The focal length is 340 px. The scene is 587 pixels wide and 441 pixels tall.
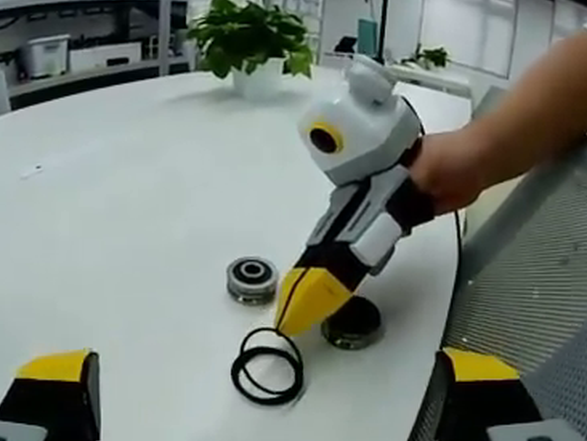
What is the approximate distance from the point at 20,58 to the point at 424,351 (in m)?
2.742

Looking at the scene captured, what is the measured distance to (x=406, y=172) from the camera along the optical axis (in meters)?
0.216

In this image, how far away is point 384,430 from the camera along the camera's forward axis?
178 millimetres

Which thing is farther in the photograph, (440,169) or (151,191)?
(151,191)

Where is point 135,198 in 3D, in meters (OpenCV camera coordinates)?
(-0.195, -0.026, 0.387)

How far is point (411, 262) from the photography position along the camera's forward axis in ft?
1.098

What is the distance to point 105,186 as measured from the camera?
1.326ft

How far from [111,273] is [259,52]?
739 mm

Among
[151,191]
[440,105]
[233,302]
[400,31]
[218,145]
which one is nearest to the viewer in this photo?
[233,302]

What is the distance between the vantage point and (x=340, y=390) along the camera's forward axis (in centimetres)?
20.4

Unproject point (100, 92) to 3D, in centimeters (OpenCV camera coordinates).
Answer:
(-65.8, -43.2, 96.3)

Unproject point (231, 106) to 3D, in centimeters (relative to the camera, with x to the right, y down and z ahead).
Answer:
(-16.0, -29.5, 83.7)

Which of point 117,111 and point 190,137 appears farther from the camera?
point 117,111

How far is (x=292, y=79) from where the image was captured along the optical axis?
4.420 ft

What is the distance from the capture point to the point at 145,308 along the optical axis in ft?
0.798

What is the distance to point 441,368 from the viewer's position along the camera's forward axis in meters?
0.099

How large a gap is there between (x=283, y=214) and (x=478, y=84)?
554.6 cm

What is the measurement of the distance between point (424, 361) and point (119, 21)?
3222 millimetres

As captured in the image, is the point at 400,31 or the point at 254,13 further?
the point at 400,31

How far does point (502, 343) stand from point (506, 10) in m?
5.880

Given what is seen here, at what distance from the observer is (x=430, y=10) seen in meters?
4.436

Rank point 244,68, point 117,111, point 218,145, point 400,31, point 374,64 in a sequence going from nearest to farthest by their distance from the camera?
point 374,64, point 218,145, point 117,111, point 244,68, point 400,31

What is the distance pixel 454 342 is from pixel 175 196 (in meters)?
0.348
